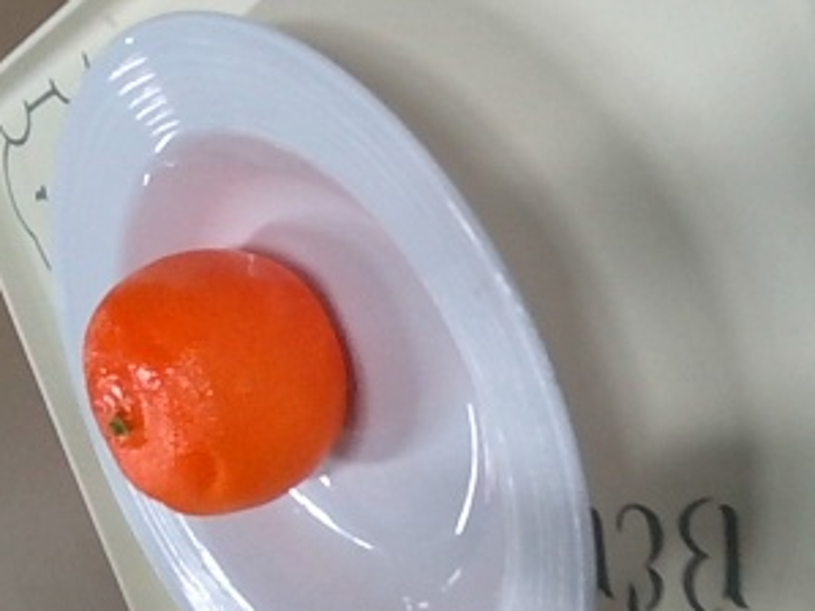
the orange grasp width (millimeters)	68
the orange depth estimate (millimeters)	271
